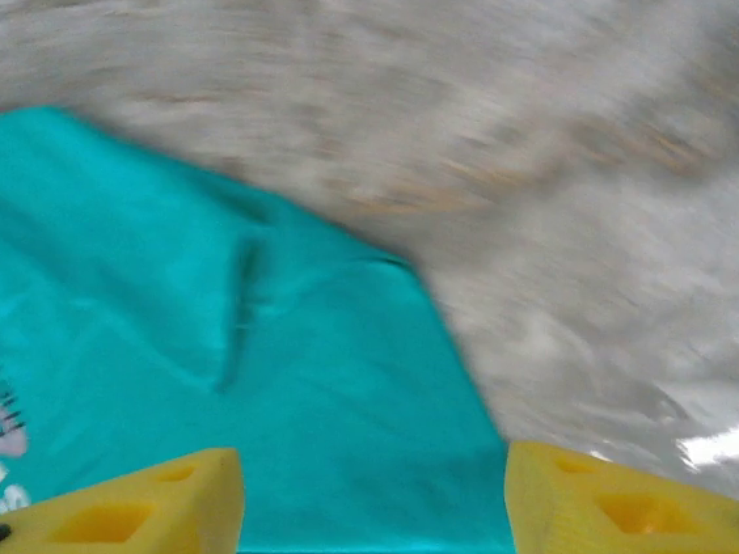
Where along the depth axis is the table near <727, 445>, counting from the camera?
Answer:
7.4 inches
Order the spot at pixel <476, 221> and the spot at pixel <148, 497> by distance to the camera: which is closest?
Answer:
the spot at pixel <148, 497>
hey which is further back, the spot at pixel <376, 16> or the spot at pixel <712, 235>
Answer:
the spot at pixel <376, 16>
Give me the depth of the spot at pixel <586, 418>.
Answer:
8.0 inches
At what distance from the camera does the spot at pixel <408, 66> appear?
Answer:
8.2 inches
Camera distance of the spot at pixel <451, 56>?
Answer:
7.9 inches
